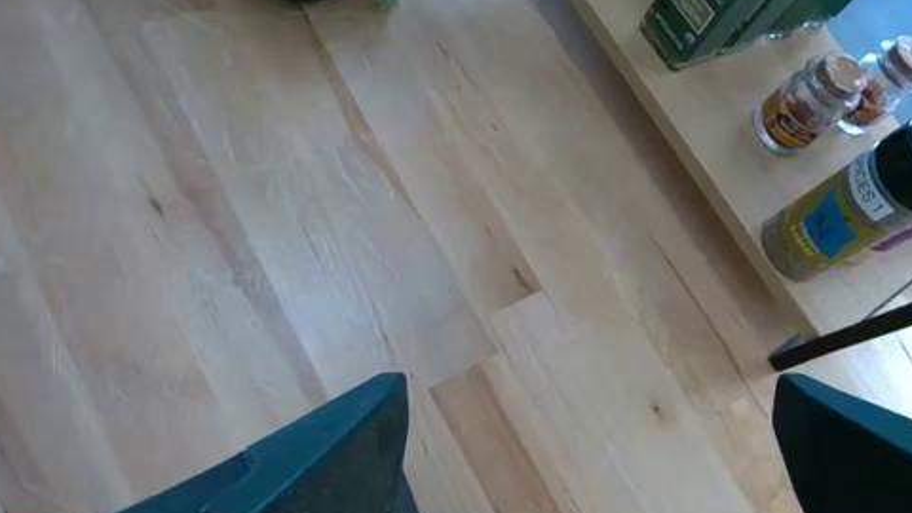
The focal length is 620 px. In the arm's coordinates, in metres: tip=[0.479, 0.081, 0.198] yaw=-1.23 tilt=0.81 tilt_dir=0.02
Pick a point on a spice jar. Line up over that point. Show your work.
Spice jar: pixel (814, 97)
Going straight down, the gripper lands at: (421, 491)
Gap right in the picture ≈ 0.205 m
Gap up in the picture ≈ 0.222 m
Picture right, in the arm's axes = (cos(yaw), sin(yaw)) = (cos(-1.23), sin(-1.23)) = (0.334, -0.942)
Picture up, in the arm's axes = (-sin(yaw), cos(yaw)) = (0.942, 0.334)
Move = gap right × picture right + gap up × picture up = 0.205 × (0.334, -0.942) + 0.222 × (0.942, 0.334) = (0.278, -0.119) m
Target = tip + move = (0.479, 0.081) + (0.278, -0.119) = (0.757, -0.038) m
Distance to move = √(0.278² + (-0.119)²) = 0.302 m
Already lined up (within 0.02 m)? 0.302 ≥ 0.02, so no
